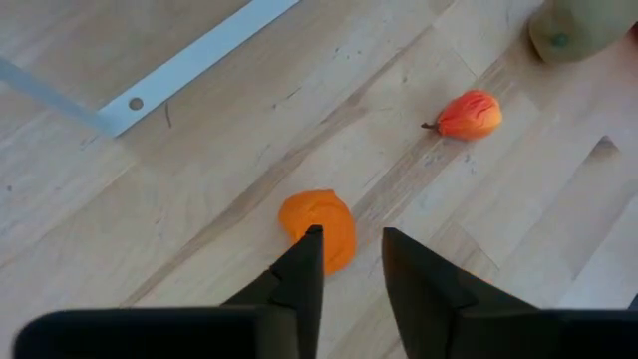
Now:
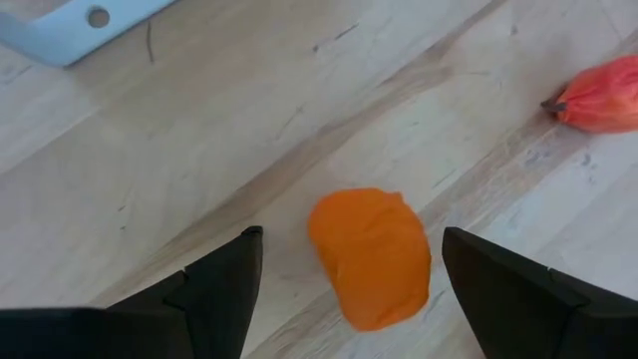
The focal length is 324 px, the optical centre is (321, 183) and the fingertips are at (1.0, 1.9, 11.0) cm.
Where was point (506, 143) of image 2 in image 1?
[409, 152]
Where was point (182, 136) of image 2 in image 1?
[194, 170]
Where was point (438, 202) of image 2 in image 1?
[368, 196]
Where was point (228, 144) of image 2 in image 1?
[224, 172]
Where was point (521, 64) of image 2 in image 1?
[412, 100]
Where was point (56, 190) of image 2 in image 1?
[115, 215]
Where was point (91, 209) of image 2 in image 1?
[138, 225]
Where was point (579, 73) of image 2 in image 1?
[448, 102]
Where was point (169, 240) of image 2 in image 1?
[190, 240]
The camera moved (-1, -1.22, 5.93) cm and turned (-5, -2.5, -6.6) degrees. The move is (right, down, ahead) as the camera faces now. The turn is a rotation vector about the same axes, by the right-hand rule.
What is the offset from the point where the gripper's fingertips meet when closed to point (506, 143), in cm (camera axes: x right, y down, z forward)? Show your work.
In image 1: (409, 152)
Lens distortion: small
Corrected for the turn = (409, 152) rotated by (5, 2.5, 6.6) degrees = (430, 134)
Shift in x = 430 - 506 = -76 px
Pixels from centre = 430 - 321 = 109 px
Depth = (focal length * move right - pixels from centre * move ahead) / shift = (324 * (-1) - 109 * 5.93) / (-76) = (-324 - 646.37) / (-76) = -970.37 / (-76) = 12.8 cm
Right of the camera = (x - centre x) * depth / focal length = (506 - 321) * 12.8 / 324 = 7.3 cm
Down from the camera = (y - centre y) * depth / focal length = (143 - 183) * 12.8 / 324 = -1.6 cm
Offset = (right, down, depth) - fingertips = (7.3, -1.6, 12.8) - (1.0, 1.9, 11.0) = (6.3, -3.5, 1.8) cm
Between the fingers? no
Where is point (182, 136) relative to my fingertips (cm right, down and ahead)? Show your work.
In image 1: (194, 170)
Lens distortion: small
Corrected for the turn = (194, 170) rotated by (5, 2.5, 6.6) degrees = (213, 128)
Shift in x = 213 - 182 = 31 px
Pixels from centre = 213 - 321 = -108 px
Depth = (focal length * move right - pixels from centre * move ahead) / shift = (324 * (-1) - (-108) * 5.93) / 31 = (-324 - (-640.44)) / 31 = 316.44 / 31 = 10.2 cm
Right of the camera = (x - centre x) * depth / focal length = (182 - 321) * 10.2 / 324 = -4.4 cm
Down from the camera = (y - centre y) * depth / focal length = (136 - 183) * 10.2 / 324 = -1.5 cm
Offset = (right, down, depth) - fingertips = (-4.4, -1.5, 10.2) - (1.0, 1.9, 11.0) = (-5.4, -3.4, -0.8) cm
Between the fingers? no
